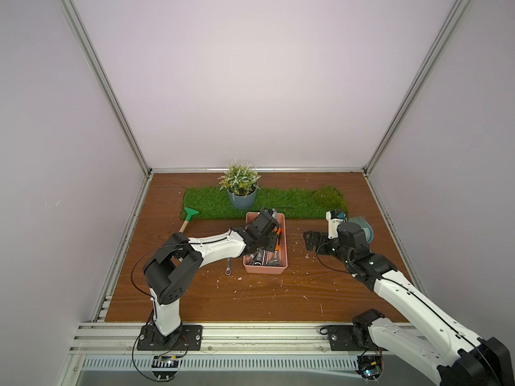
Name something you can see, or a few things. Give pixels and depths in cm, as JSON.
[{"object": "potted plant in grey pot", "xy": [240, 179], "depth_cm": 94.7}]
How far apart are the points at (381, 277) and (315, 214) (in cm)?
50.8
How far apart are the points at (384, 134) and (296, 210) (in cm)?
54.4
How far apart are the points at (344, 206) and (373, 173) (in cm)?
35.2
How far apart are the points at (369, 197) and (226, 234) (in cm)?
82.2
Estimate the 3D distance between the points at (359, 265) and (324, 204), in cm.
48.7
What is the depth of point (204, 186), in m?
1.149
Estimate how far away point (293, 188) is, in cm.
112.0
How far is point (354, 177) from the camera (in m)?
1.216
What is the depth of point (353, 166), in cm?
127.5
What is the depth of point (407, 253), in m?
0.986
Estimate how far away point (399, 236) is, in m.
1.035
